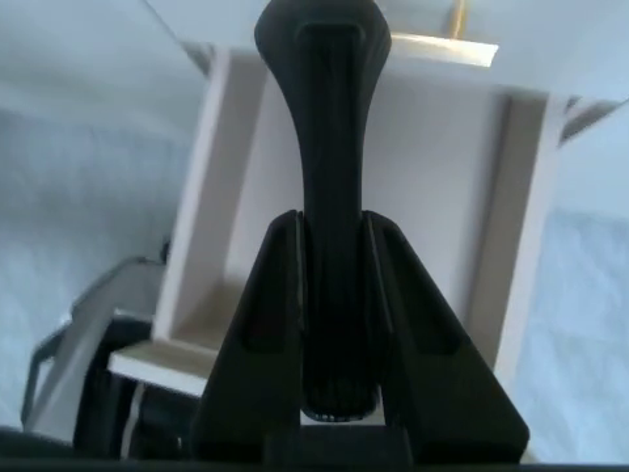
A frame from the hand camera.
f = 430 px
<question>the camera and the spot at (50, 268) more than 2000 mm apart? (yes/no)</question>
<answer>No.</answer>
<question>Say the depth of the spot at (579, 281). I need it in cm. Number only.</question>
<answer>93.1</answer>
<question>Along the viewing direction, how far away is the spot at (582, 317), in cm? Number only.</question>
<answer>92.9</answer>
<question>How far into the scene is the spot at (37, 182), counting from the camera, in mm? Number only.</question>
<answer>1096</answer>
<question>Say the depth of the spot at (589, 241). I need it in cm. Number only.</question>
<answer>93.1</answer>
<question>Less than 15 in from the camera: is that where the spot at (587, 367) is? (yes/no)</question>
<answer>No.</answer>
